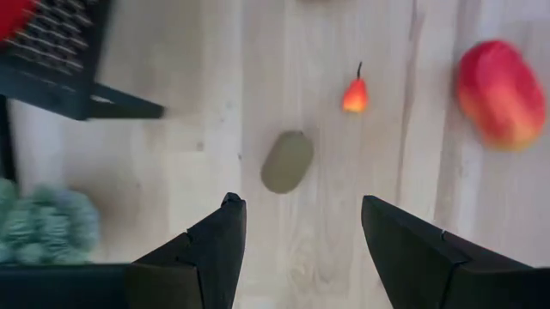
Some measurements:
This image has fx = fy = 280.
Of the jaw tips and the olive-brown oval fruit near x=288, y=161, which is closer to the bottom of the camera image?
the jaw tips
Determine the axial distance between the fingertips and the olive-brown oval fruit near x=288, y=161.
17.8 centimeters
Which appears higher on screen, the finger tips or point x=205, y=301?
the finger tips
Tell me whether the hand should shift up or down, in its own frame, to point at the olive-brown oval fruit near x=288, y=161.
down
